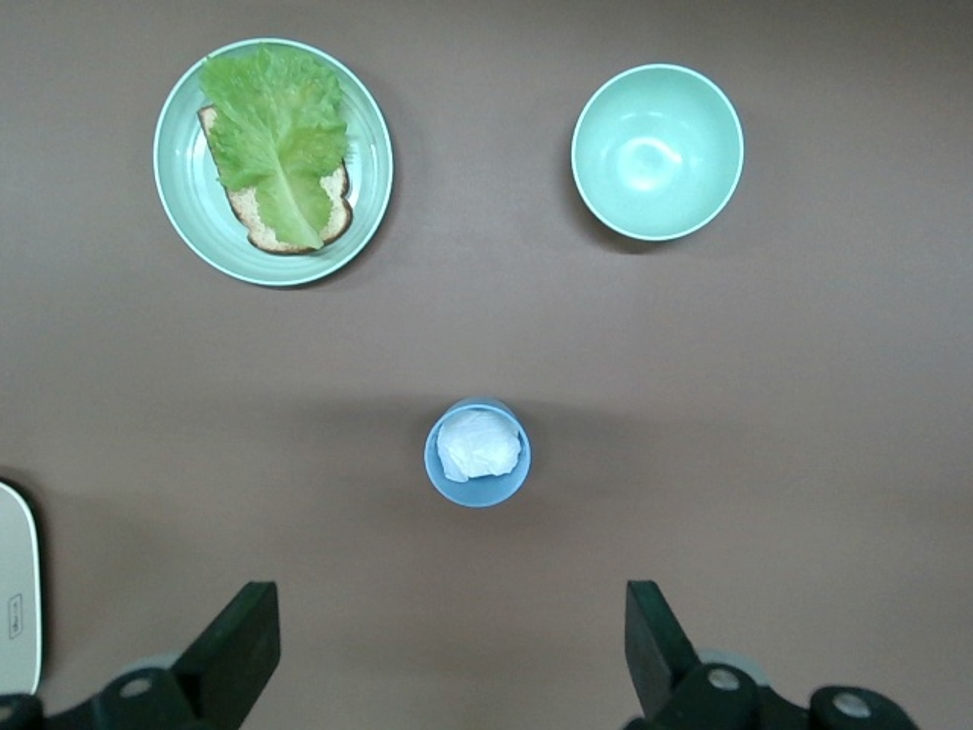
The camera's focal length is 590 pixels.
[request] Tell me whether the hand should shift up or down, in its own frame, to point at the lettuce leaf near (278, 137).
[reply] up
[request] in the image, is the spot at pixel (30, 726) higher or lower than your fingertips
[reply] lower
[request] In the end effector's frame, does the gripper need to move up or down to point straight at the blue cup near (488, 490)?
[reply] down
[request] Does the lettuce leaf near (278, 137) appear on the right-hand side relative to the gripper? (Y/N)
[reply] N
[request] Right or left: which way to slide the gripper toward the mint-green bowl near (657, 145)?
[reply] right
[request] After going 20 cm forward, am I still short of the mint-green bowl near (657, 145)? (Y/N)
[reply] Y
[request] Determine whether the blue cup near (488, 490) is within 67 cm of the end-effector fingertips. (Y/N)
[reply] Y
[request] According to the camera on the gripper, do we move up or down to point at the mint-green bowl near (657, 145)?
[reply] up
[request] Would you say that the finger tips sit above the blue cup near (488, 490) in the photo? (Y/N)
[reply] N
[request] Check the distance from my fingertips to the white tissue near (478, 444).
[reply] about 31.8 cm
